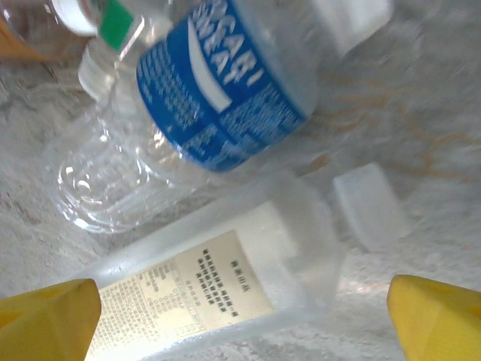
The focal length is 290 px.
> tcp to the frosted white-capped bottle at (246, 267) along the approach axis, how far
Use millimeters. Answer in JSON.
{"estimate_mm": 14}
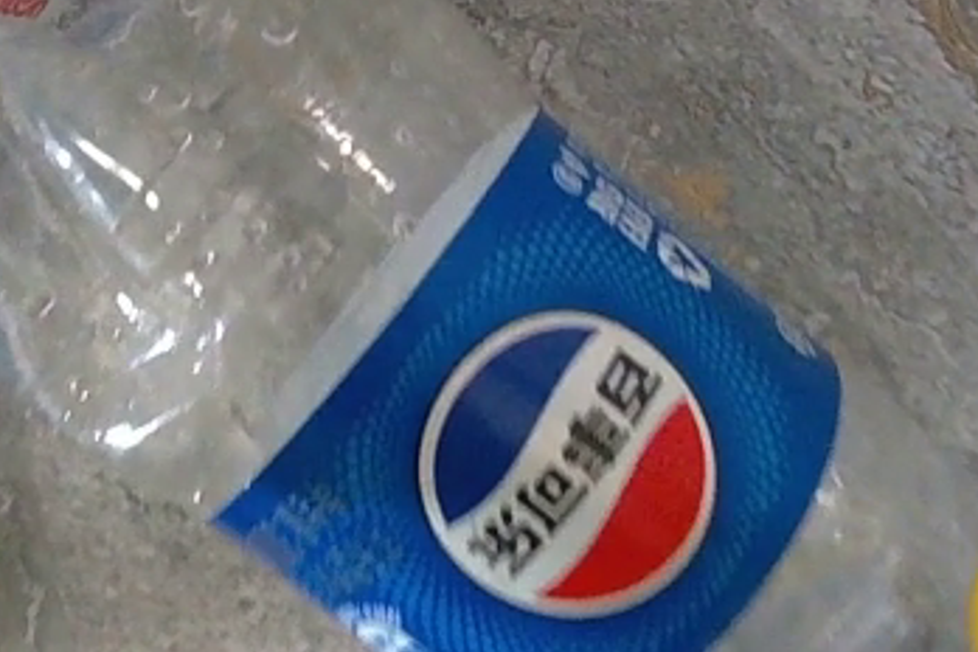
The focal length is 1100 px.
> tcp to the Pepsi-labelled bottle at (259, 220) along the approach axis, how far
Use millimeters. Answer in JSON.
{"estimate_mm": 20}
